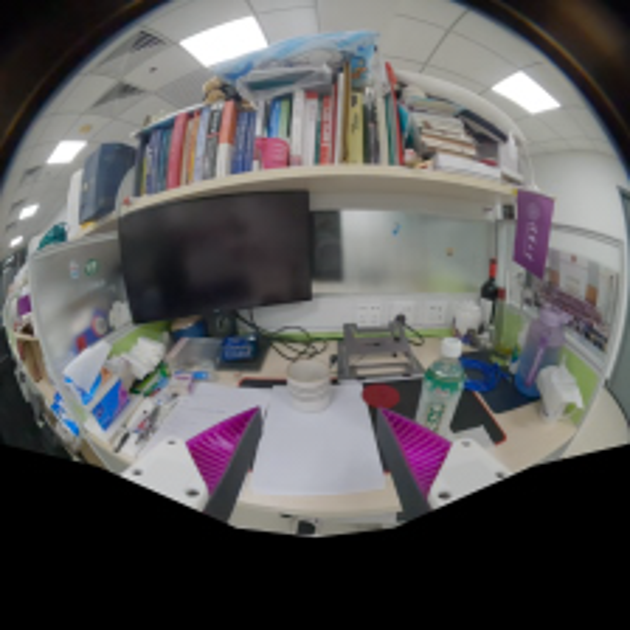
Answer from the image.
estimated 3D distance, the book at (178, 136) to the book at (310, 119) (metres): 0.373
